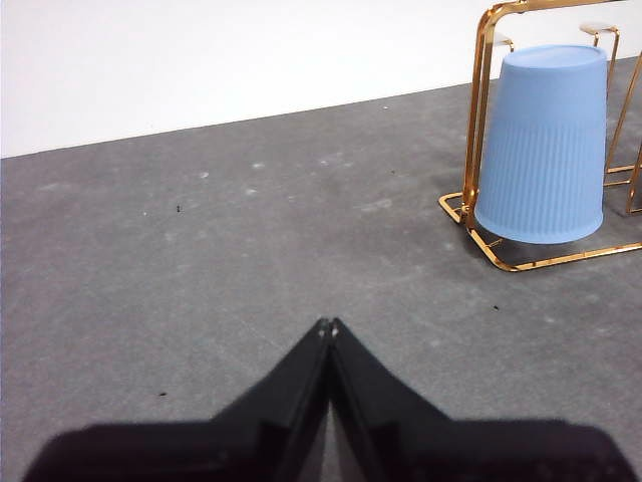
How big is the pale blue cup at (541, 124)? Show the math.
Actual span ~ 12.0 cm
Edge pixels: (537, 243), (544, 45)
Span in pixels = sqrt((544 - 537)**2 + (243 - 45)**2) = 198 px
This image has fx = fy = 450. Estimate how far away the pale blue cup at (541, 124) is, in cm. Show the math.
Depth = focal length * actual span / span in pixels = 450 * 12.0 / 198 = 27.3 cm
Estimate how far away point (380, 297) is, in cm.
32.6
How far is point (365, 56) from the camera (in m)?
0.708
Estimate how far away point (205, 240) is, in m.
0.411
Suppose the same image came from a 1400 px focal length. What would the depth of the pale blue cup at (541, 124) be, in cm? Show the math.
Depth = focal length * actual span / span in pixels = 1400 * 12.0 / 198 = 84.8 cm
